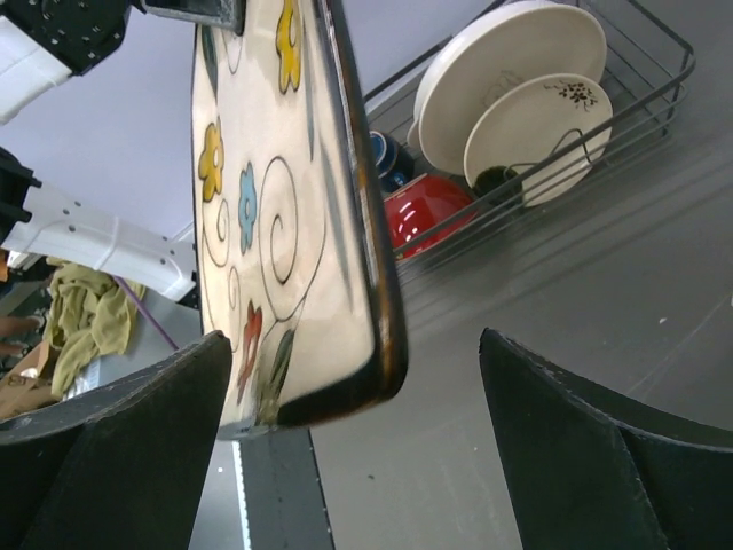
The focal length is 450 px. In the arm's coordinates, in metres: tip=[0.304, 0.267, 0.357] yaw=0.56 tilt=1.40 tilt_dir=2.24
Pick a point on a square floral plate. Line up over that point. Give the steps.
Square floral plate: pixel (286, 88)
Going straight down, the gripper lands at: (551, 454)
Error right in the image ≈ 0.014 m, ignoring height (the point only appears left of the landing spot because of the viewpoint)
Error up in the image ≈ 0.049 m
Image right, in the arm's axes = (cos(yaw), sin(yaw)) = (cos(0.56), sin(0.56)) = (0.847, 0.531)
Image up, in the arm's axes = (-sin(yaw), cos(yaw)) = (-0.531, 0.847)
Move = error right × image right + error up × image up = 0.014 × (0.847, 0.531) + 0.049 × (-0.531, 0.847) = (-0.014, 0.049) m
Goal = tip + move = (0.304, 0.267) + (-0.014, 0.049) = (0.290, 0.316) m
Distance to move = √((-0.014)² + 0.049²) = 0.051 m
Lined up already (within 0.02 m)? 0.051 ≥ 0.02, so no
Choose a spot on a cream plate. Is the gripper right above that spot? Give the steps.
Cream plate: pixel (535, 119)
Going straight down, the gripper lands at: (551, 454)
Error right in the image ≈ 0.059 m, ignoring height (the point only appears left of the landing spot because of the viewpoint)
Error up in the image ≈ 0.292 m
Image right, in the arm's axes = (cos(yaw), sin(yaw)) = (cos(0.56), sin(0.56)) = (0.847, 0.531)
Image up, in the arm's axes = (-sin(yaw), cos(yaw)) = (-0.531, 0.847)
Move = error right × image right + error up × image up = 0.059 × (0.847, 0.531) + 0.292 × (-0.531, 0.847) = (-0.105, 0.279) m
Goal = tip + move = (0.304, 0.267) + (-0.105, 0.279) = (0.199, 0.546) m
Distance to move = √((-0.105)² + 0.279²) = 0.298 m
Lined up (within 0.02 m)? 0.298 ≥ 0.02, so no
